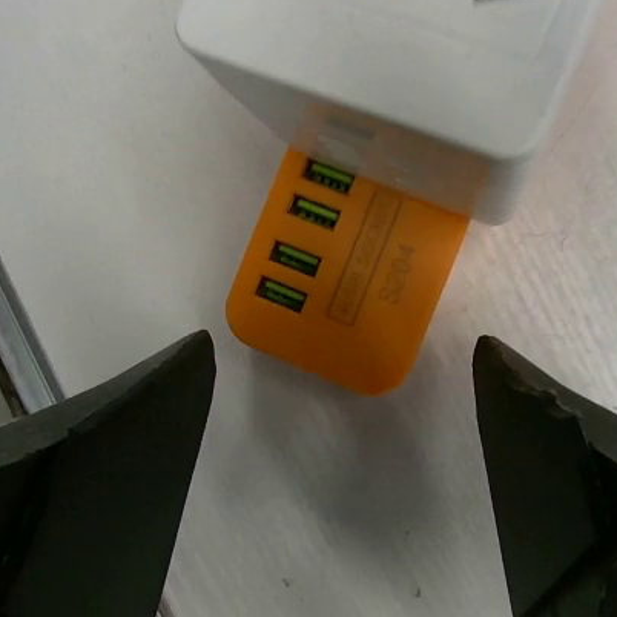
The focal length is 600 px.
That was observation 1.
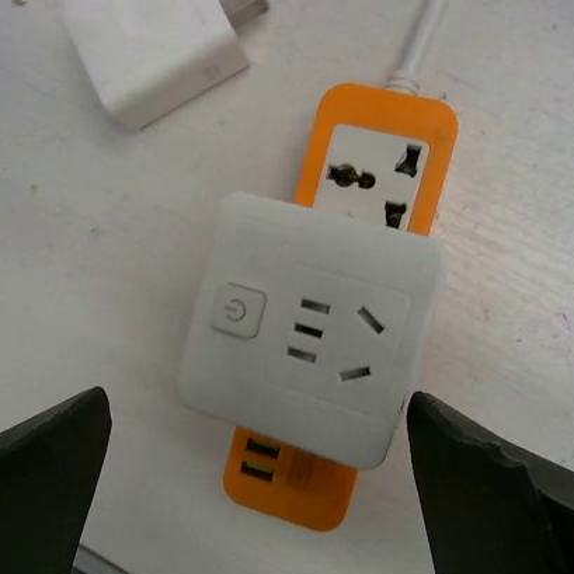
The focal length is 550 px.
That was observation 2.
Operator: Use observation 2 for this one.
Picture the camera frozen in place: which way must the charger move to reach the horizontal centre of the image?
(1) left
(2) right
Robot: 2
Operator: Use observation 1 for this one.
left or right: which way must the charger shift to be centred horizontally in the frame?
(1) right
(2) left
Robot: 2
